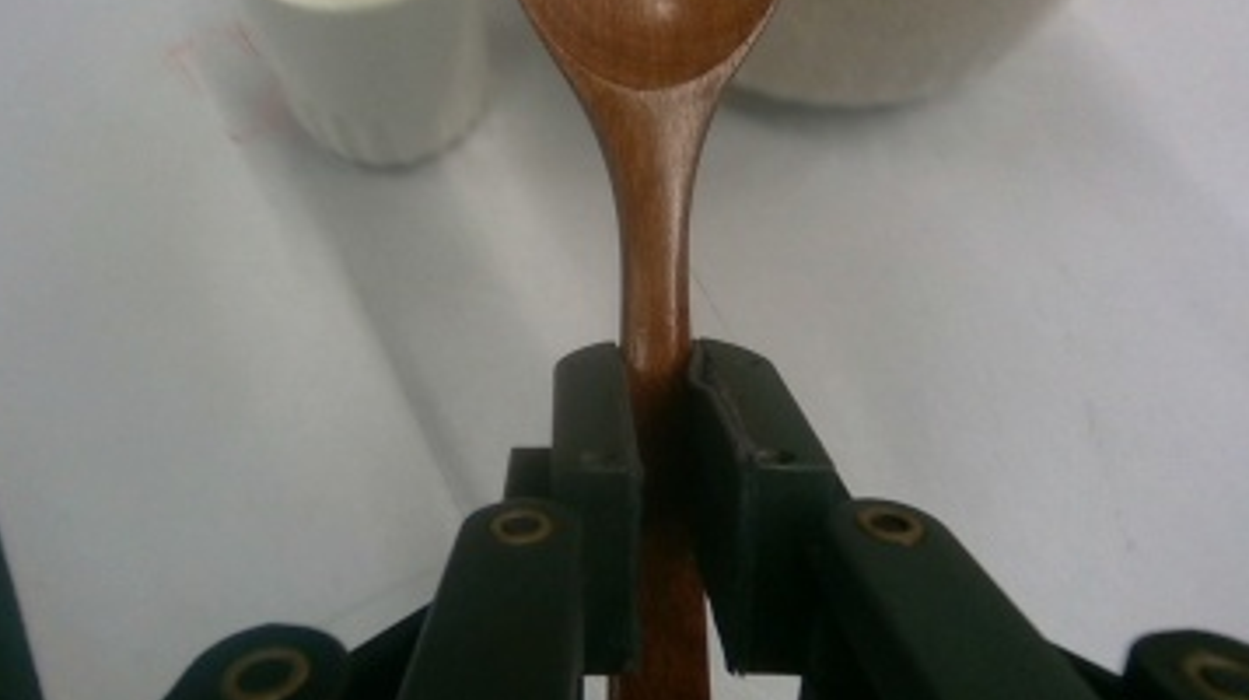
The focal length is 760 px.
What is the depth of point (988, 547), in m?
0.21
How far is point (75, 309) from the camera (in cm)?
21.7
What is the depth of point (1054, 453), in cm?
22.1
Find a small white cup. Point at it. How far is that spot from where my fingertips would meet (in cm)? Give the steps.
Where the fingertips would meet: at (649, 421), depth: about 11.2 cm
Small white cup: at (362, 12), depth: about 17.5 cm
Ahead = object depth - fingertip depth = 17.5 - 11.2 = 6.3 cm
Right of the fingertips: about -6.1 cm
Down from the fingertips: about -9.0 cm
Distance = sqrt(ahead^2 + right^2 + down^2) = sqrt(6.3^2 + (-6.1)^2 + (-9.0)^2) = 12.6 cm
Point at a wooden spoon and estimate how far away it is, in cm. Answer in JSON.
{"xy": [648, 12], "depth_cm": 9.3}
